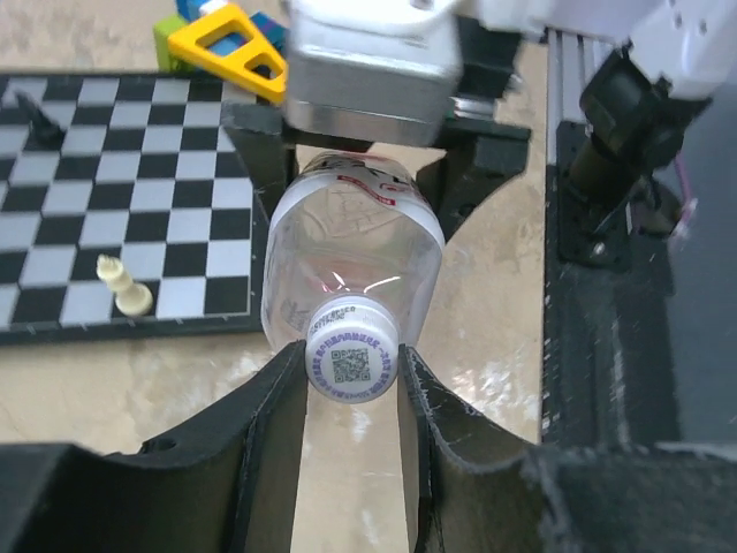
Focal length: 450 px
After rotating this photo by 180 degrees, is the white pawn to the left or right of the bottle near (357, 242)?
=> right
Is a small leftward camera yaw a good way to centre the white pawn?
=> yes
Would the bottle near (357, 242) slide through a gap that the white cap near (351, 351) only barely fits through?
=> no
